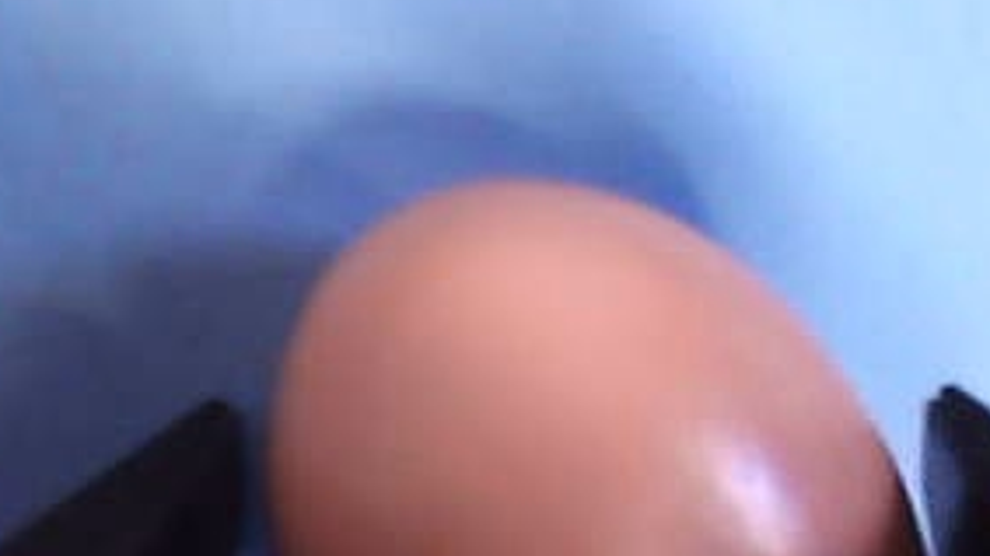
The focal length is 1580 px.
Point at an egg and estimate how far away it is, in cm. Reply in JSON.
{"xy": [606, 540], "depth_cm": 10.4}
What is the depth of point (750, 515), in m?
0.106
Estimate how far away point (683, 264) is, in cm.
12.2
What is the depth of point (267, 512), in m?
0.123
